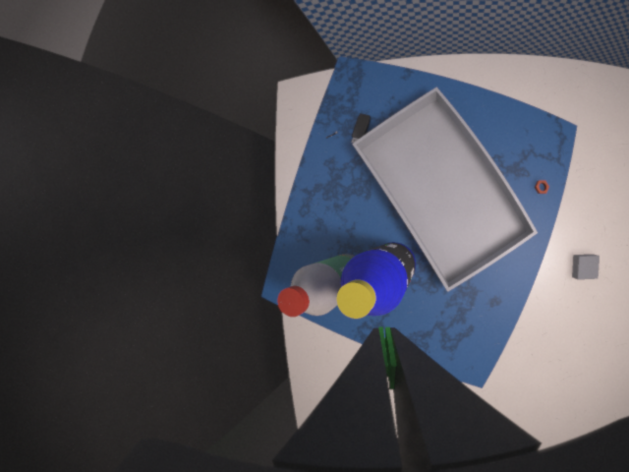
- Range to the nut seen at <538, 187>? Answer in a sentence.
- In camera coordinates, the nut seen at <538, 187> has a depth of 36.2 cm.
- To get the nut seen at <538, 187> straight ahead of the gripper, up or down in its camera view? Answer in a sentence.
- Judging by the wrist camera, the tool tip reaches alignment with the nut seen at <538, 187> by moving up.
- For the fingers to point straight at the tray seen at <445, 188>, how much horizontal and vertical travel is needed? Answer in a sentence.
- Before approaching the tray seen at <445, 188>, the arm must first move 11.0 cm to the right and 7.7 cm up.
